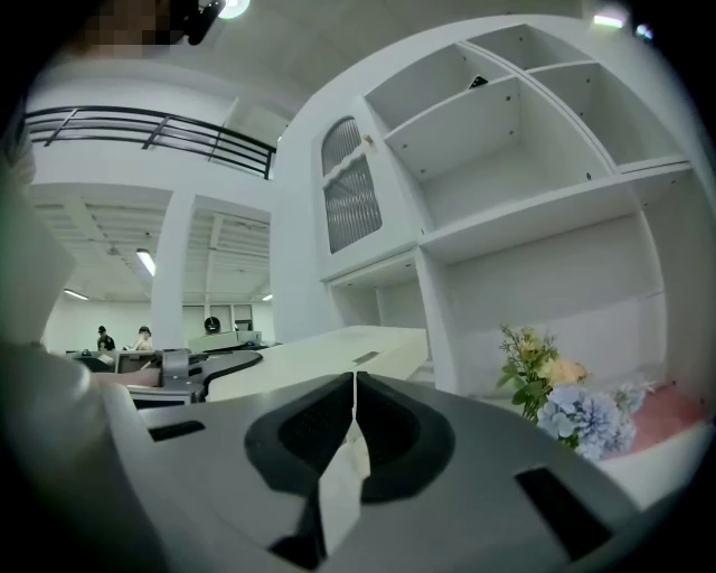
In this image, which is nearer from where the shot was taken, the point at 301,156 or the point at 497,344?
the point at 497,344

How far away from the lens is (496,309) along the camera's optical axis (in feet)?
1.272

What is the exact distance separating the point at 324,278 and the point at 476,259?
43.8cm

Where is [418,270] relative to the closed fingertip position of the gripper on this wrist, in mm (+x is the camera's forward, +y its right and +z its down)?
(197, 122, -89)

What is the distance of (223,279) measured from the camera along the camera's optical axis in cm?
321.8

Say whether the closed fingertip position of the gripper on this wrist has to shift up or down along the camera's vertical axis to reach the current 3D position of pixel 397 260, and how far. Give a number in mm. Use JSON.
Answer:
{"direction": "up", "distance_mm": 113}

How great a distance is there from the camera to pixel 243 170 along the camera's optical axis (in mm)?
1528

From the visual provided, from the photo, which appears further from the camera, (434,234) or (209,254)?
(209,254)

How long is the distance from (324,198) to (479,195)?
47.6 centimetres

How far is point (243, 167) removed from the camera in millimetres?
1534

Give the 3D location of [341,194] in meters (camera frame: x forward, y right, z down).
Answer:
(0.440, -0.045, -0.271)

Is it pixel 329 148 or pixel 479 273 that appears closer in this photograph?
pixel 479 273

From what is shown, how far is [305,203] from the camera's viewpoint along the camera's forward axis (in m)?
1.051

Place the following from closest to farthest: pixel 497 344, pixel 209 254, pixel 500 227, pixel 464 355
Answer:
pixel 500 227 → pixel 497 344 → pixel 464 355 → pixel 209 254

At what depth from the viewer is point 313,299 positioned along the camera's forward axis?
0.939 metres

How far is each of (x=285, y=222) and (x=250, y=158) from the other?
1.385m

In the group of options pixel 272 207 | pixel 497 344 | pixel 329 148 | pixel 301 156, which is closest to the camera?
pixel 497 344

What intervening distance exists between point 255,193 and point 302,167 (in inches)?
27.13

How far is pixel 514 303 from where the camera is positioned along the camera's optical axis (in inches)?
14.00

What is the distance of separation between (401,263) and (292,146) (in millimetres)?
1919

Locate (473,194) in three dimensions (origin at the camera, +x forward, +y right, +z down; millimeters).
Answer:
(418, 356, -293)

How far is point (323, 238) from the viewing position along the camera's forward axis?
47.6 centimetres

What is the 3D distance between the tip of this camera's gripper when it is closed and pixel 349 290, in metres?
0.416

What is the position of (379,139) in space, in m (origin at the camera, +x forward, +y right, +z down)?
(0.347, 0.057, -0.385)

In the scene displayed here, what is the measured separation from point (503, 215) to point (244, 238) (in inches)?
111.11

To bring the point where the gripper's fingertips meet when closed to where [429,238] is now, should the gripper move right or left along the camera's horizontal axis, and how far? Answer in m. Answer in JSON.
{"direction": "right", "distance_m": 0.139}

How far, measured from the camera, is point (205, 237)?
71.33 inches
